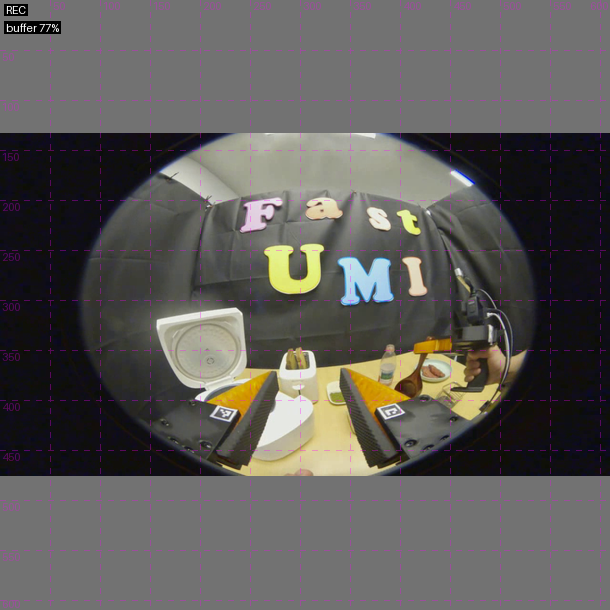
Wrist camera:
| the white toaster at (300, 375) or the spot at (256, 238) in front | The white toaster at (300, 375) |
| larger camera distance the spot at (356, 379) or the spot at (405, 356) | The spot at (405, 356) |
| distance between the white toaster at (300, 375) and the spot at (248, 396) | 17.4 inches |
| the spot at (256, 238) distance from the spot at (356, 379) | 40.4 inches |
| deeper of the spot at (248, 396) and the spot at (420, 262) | The spot at (420, 262) |
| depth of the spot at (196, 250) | 32.3 inches |
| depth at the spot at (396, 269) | 35.1 inches |
